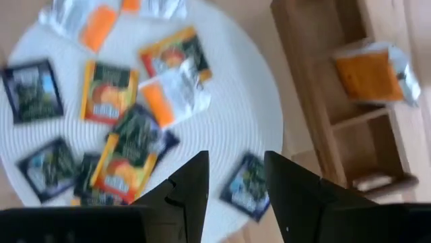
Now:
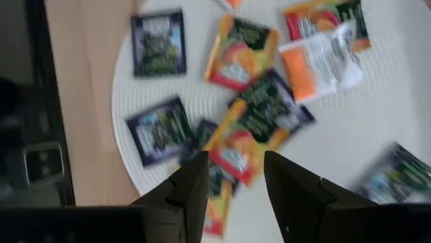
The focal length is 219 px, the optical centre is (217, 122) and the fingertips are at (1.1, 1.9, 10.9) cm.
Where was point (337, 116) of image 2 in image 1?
[196, 136]
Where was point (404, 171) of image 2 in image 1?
[255, 171]
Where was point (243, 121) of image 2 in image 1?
[119, 151]
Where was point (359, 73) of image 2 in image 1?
[206, 98]
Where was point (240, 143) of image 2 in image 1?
[119, 170]
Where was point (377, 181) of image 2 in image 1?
[237, 182]
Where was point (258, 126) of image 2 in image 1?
[132, 154]
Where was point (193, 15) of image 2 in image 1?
[61, 63]
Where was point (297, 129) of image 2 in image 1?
[166, 151]
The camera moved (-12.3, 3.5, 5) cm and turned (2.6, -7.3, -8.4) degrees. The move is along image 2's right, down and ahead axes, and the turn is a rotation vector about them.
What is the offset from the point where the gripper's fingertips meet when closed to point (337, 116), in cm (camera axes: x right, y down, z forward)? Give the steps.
Same point in image 1: (196, 136)
Lens distortion: small
Without the rotation = (196, 136) rotated by (-2.6, 7.3, 8.4) degrees = (221, 145)
Shift in x = 221 - 337 = -116 px
Pixels from centre = 221 - 217 = 4 px
Depth = (focal length * move right - pixels from centre * move ahead) / shift = (219 * (-12.3) - 4 * 5) / (-116) = (-2693.7 - 20) / (-116) = -2713.7 / (-116) = 23.4 cm
Right of the camera = (x - centre x) * depth / focal length = (337 - 217) * 23.4 / 219 = 12.8 cm
Down from the camera = (y - centre y) * depth / focal length = (116 - 122) * 23.4 / 219 = -0.6 cm
From the fingertips = (right, down, depth) - fingertips = (12.8, -0.6, 23.4) - (1.1, 1.9, 10.9) = (11.7, -2.5, 12.5) cm
Between the fingers? no
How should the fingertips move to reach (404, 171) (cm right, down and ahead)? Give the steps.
Same point in image 1: (255, 171)
Lens distortion: small
Without the rotation = (255, 171) rotated by (-2.6, 7.3, 8.4) degrees = (276, 190)
Shift in x = 276 - 404 = -128 px
Pixels from centre = 276 - 217 = 59 px
Depth = (focal length * move right - pixels from centre * move ahead) / shift = (219 * (-12.3) - 59 * 5) / (-128) = (-2693.7 - 295) / (-128) = -2988.7 / (-128) = 23.3 cm
Right of the camera ~ 20.1 cm
Down from the camera ~ 5.2 cm
From the fingertips = (right, down, depth) - fingertips = (20.1, 5.2, 23.3) - (1.1, 1.9, 10.9) = (19.0, 3.3, 12.4) cm
Between the fingers? no
